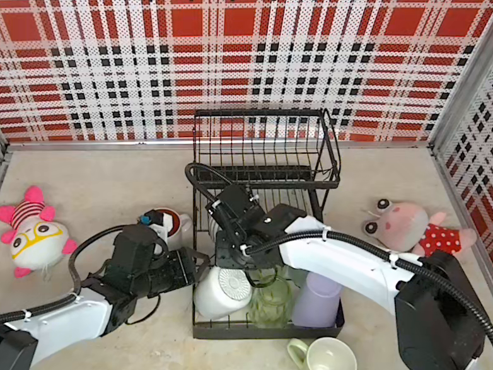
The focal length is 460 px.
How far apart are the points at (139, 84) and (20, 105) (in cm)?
31.5
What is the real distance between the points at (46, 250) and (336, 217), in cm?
65.4
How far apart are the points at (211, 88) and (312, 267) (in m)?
0.67
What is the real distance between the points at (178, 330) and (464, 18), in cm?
90.0
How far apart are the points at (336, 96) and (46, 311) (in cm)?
91.5
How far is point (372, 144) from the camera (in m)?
1.27
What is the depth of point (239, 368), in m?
0.86
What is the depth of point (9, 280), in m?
0.97
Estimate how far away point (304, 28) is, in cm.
102.8
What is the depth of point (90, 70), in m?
1.11
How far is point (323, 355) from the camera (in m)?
0.79
